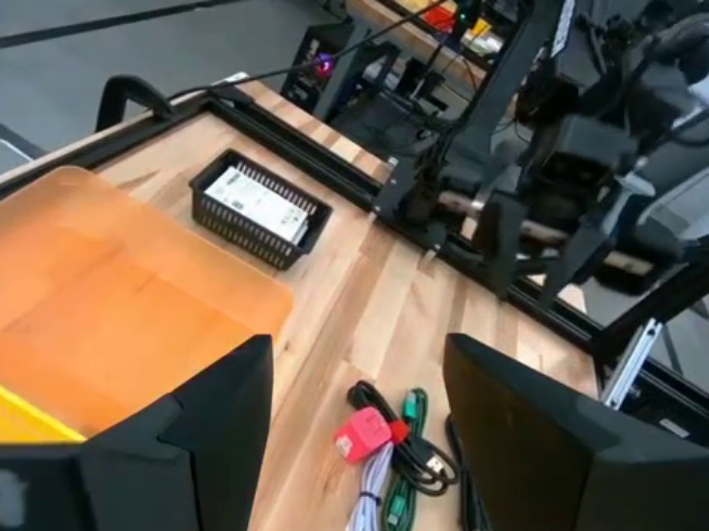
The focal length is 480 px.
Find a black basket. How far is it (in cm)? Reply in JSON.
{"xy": [260, 210], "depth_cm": 58.1}
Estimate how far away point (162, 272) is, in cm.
49.8
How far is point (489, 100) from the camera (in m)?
0.634
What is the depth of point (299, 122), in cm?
87.1
